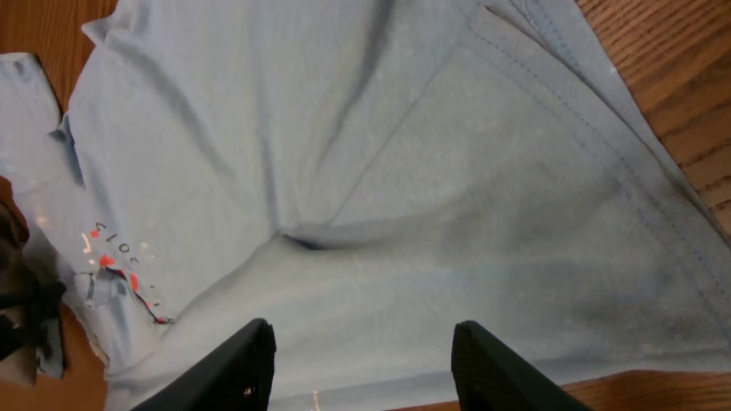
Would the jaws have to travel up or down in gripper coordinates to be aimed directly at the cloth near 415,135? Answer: up
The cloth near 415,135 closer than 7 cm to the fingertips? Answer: no
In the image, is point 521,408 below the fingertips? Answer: yes
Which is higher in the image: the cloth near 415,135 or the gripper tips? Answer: the cloth near 415,135
